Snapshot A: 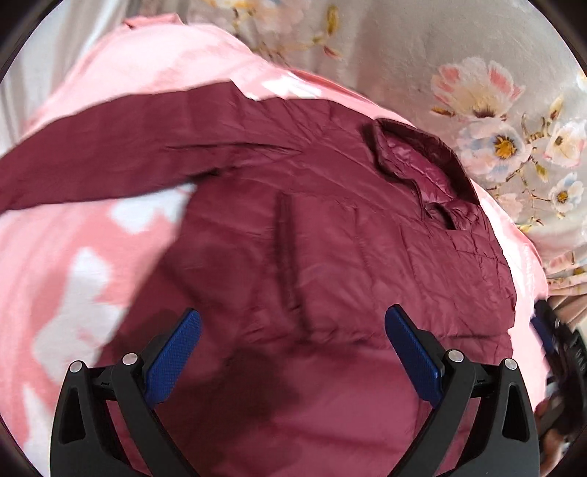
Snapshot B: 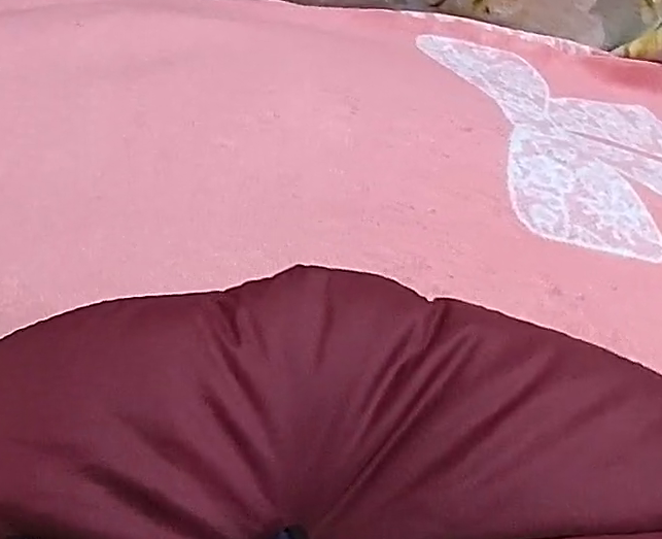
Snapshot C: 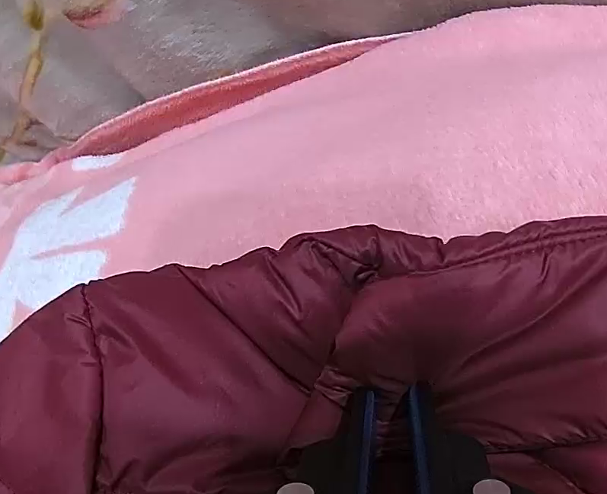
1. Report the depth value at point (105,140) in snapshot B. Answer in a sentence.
Measured from the camera, point (105,140) in snapshot B is 12.1 inches away.
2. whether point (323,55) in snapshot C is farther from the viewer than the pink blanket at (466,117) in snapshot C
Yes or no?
yes
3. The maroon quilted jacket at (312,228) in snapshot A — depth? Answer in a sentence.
The range from the camera to the maroon quilted jacket at (312,228) in snapshot A is 7.7 inches.
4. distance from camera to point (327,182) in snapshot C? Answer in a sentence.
The distance between the camera and point (327,182) in snapshot C comes out to 6.0 inches.
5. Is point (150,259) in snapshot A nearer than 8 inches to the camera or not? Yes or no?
yes
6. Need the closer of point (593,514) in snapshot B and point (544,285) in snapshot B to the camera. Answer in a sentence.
Out of point (593,514) in snapshot B and point (544,285) in snapshot B, closest to the camera is point (593,514) in snapshot B.
